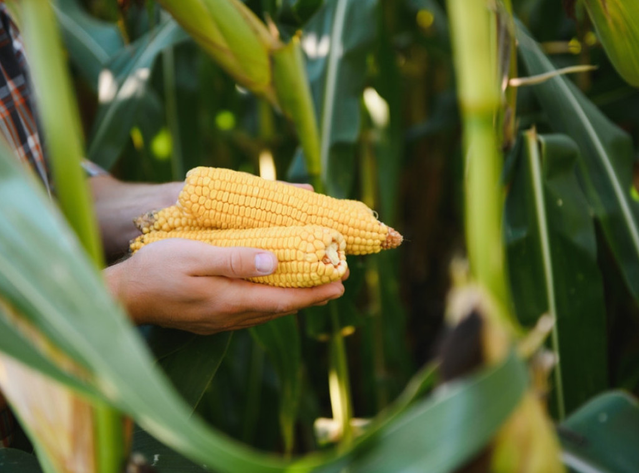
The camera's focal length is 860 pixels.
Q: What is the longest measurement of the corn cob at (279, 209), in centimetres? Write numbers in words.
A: Eighteen centimetres.
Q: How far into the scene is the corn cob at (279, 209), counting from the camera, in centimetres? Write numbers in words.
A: Sixty-six centimetres.
